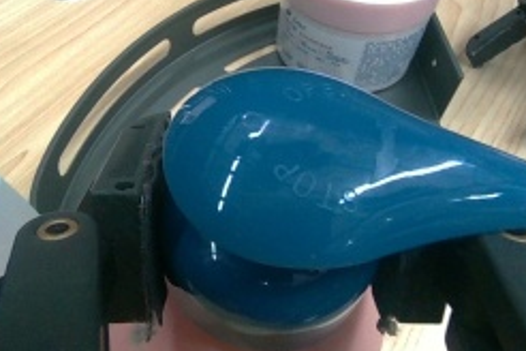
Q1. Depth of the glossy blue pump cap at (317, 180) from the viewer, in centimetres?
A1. It's 7.1cm away.

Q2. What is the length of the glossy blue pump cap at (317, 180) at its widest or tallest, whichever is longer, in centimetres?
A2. I make the glossy blue pump cap at (317, 180) about 5.2cm.

